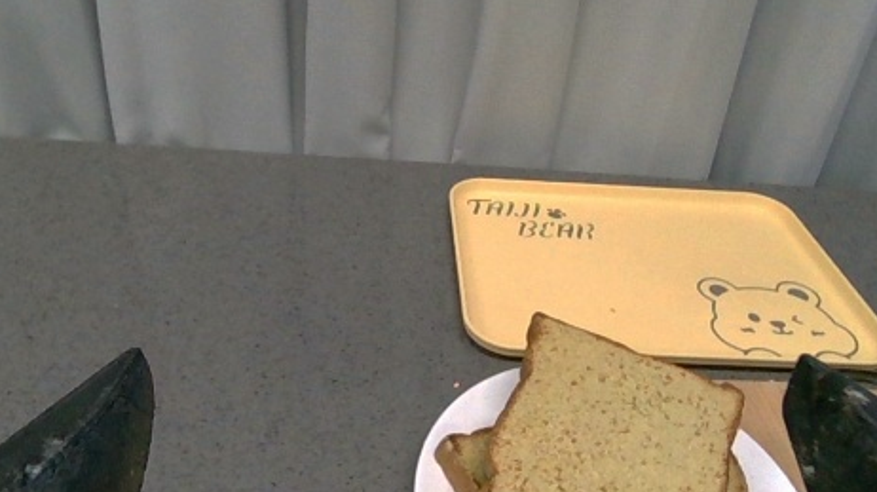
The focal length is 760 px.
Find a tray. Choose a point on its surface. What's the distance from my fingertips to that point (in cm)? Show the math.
Where the fingertips would meet: pixel (458, 399), depth ≈ 10.2 cm
Tray: pixel (693, 276), depth ≈ 61.3 cm
Ahead = object depth − fingertip depth = 61.3 − 10.2 = 51.1 cm
Right of the fingertips ≈ 23.6 cm
Down from the fingertips ≈ 0.9 cm
Straight-line distance = √(ahead² + right² + down²) = √(51.1² + 23.6² + 0.9²) = 56.3 cm
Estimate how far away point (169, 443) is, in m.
0.435
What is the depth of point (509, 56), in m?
0.669
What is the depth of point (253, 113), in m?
0.722
